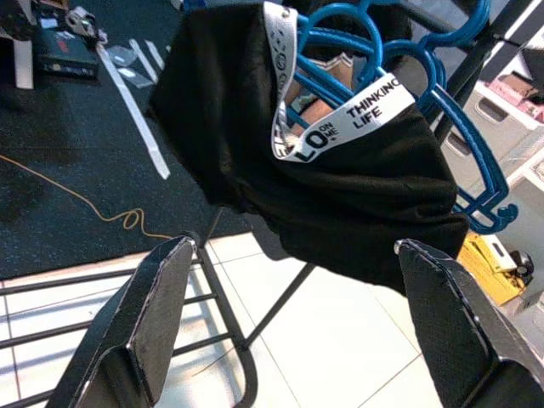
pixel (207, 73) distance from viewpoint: 38.7 cm
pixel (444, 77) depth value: 37.5 cm
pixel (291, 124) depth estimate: 38.7 cm
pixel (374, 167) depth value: 32.5 cm
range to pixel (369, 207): 33.7 cm
